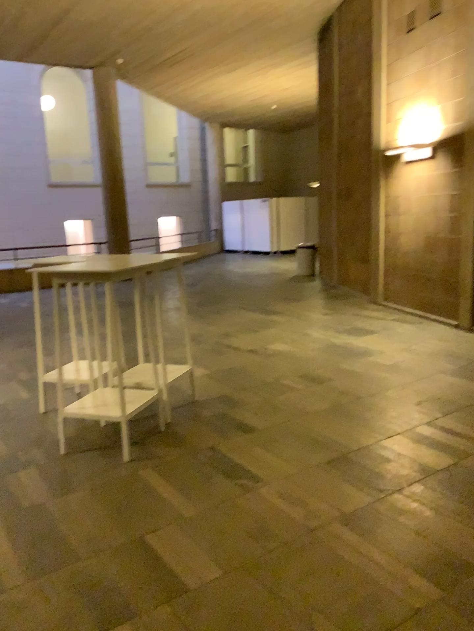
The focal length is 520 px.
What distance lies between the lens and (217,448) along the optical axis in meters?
3.30

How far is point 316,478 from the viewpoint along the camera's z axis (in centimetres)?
289

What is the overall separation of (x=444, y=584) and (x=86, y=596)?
4.58ft

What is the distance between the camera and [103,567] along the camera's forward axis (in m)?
2.21

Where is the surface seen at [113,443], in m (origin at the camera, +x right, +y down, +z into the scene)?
(-0.81, 0.89, 3.45)

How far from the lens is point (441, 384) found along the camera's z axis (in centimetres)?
430

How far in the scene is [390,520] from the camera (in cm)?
246

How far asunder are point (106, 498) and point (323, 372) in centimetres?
249

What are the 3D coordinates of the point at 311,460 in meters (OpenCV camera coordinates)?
(0.44, 0.90, 3.09)

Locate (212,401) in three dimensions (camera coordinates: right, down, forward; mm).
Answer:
(-187, 737, 4133)

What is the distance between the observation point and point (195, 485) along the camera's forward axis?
286 cm

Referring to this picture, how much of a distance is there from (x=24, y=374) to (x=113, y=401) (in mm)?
1886

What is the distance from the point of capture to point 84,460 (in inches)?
126

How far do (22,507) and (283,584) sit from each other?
144 centimetres

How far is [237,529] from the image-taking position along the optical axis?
2.44m

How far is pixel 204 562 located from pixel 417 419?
79.0 inches

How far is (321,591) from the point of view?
203 centimetres
